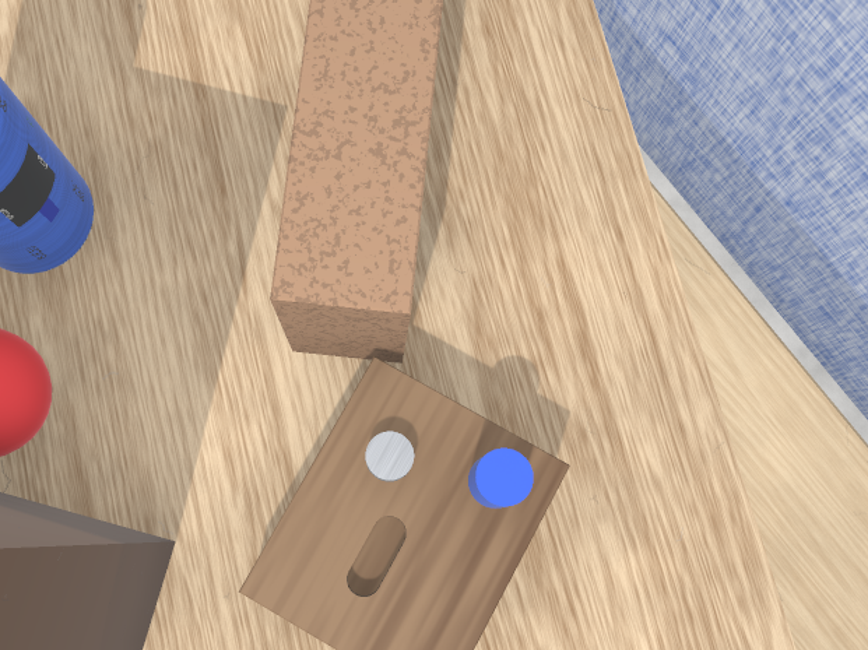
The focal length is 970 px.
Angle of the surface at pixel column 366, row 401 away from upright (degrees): 90
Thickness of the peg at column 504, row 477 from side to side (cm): 2.0
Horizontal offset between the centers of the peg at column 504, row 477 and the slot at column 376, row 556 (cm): 5.2
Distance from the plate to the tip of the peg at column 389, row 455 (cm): 1.0
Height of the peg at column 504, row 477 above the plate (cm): 2.7
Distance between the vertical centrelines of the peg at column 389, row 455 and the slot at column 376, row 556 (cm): 3.7
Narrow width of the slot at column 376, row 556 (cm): 1.3
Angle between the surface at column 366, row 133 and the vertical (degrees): 90
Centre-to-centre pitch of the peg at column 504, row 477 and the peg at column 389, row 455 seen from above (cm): 4.1
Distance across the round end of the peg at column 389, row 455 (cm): 1.8
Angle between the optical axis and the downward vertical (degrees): 13
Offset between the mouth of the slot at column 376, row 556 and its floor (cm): 0.9
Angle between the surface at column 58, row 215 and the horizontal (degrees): 90
